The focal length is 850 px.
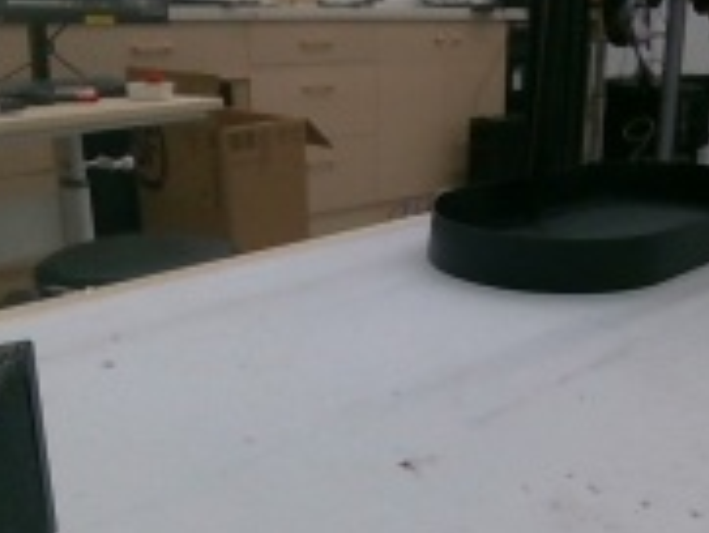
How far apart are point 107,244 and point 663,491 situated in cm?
124.4

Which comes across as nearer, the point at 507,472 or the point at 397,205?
the point at 507,472

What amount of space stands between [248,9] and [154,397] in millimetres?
2621

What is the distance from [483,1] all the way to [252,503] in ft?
12.07

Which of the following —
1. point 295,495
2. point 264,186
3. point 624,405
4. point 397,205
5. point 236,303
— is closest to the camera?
point 295,495

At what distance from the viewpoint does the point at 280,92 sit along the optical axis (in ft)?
9.63

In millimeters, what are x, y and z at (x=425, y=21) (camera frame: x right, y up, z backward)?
(269, 923, -3306)

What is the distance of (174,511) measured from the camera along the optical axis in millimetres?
253

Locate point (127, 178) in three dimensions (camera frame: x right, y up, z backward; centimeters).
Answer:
(-67.7, 25.9, -257.6)

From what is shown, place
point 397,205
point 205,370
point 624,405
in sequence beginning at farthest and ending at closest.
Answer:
point 397,205 > point 205,370 > point 624,405

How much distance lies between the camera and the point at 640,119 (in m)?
3.79

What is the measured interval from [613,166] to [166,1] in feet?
5.31

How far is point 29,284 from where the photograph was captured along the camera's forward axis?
2051 mm

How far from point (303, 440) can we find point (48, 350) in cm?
15.5

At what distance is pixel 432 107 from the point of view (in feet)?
11.22

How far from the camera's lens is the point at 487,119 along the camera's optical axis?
3.52 meters

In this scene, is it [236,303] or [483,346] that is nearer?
[483,346]

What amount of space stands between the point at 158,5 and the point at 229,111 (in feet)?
1.40

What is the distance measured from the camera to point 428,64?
3365 millimetres

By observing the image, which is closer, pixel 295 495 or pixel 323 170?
pixel 295 495

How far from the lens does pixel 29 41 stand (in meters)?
2.01

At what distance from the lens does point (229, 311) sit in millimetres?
436

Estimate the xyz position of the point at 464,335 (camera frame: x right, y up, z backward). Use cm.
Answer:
(5.1, -3.2, -39.5)
